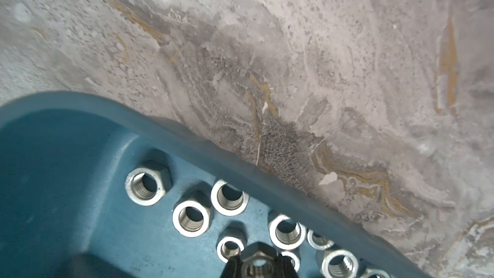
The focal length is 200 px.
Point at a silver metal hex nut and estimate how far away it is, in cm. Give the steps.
Location: (337, 262)
Opposite edges: (320, 271), (357, 259)
Size in the image = √((357 - 320)² + (271 - 259)²) = 39 px
Actual size ≈ 2.6 cm
Depth = focal length · actual size / size in the image = 200 · 2.6 / 39 = 13.3 cm
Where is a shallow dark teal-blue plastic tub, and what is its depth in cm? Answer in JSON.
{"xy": [91, 265], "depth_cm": 14.5}
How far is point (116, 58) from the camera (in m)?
0.128
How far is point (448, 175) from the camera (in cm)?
13.5
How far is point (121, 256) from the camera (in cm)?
14.9
